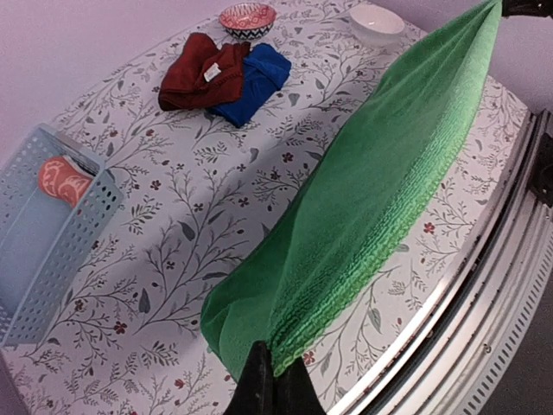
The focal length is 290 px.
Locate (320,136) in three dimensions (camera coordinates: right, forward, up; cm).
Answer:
(7.1, 44.0, 10.3)

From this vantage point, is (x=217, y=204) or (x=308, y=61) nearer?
(x=217, y=204)

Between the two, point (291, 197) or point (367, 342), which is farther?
point (291, 197)

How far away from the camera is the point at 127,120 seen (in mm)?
465

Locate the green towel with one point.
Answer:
(371, 190)

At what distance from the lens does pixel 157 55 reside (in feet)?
1.78

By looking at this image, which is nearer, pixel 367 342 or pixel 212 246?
pixel 367 342

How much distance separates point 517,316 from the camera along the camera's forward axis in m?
0.31

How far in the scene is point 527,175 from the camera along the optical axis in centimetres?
41.0

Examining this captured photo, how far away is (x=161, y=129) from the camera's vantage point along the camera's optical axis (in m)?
0.45

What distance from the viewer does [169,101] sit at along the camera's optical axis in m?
0.42

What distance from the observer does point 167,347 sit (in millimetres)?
313

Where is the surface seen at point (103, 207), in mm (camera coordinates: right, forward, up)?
(-233, 356, -6)

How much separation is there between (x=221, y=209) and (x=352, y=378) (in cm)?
27.1

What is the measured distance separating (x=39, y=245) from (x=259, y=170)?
374 millimetres

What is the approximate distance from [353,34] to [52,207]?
0.66 meters

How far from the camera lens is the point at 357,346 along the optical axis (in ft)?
1.02

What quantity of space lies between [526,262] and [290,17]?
2.250ft
